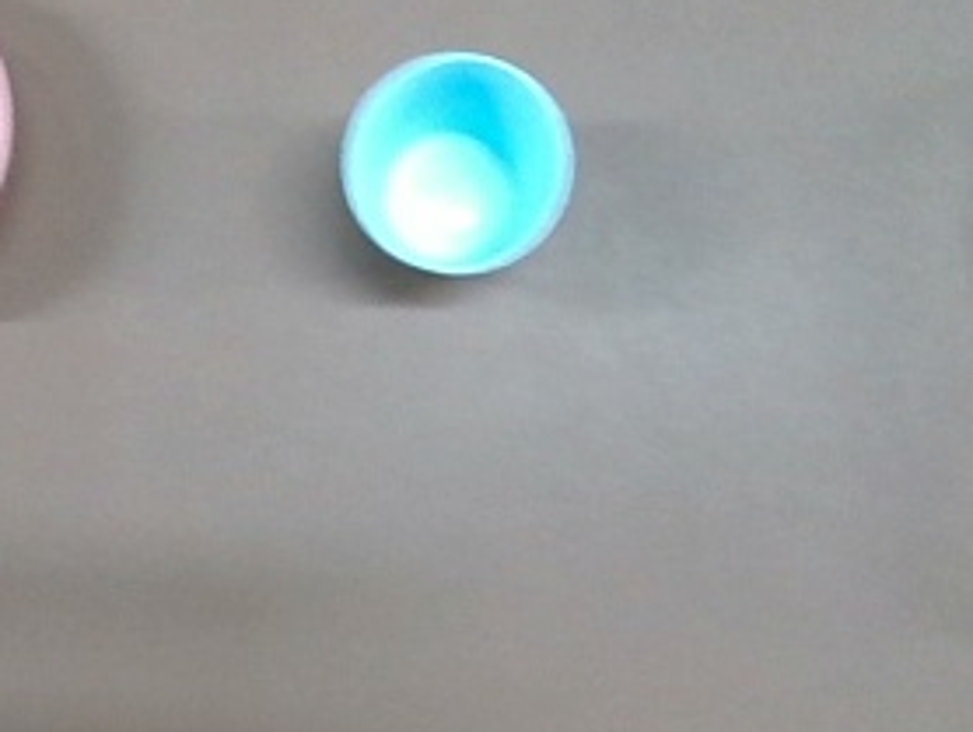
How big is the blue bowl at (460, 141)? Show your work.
Real size: about 8.6 cm
Opposite edges: (341, 164), (572, 164)
Apparent size = 572 - 341 = 231 px
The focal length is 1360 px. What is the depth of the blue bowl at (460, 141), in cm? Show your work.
Distance from the camera = focal length * real size / apparent size = 1360 * 8.6 / 231 = 50.6 cm
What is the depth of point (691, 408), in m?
0.552
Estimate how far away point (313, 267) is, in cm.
56.0
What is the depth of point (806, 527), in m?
0.552
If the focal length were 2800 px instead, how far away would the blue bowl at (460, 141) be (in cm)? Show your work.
Distance from the camera = focal length * real size / apparent size = 2800 * 8.6 / 231 = 104.2 cm
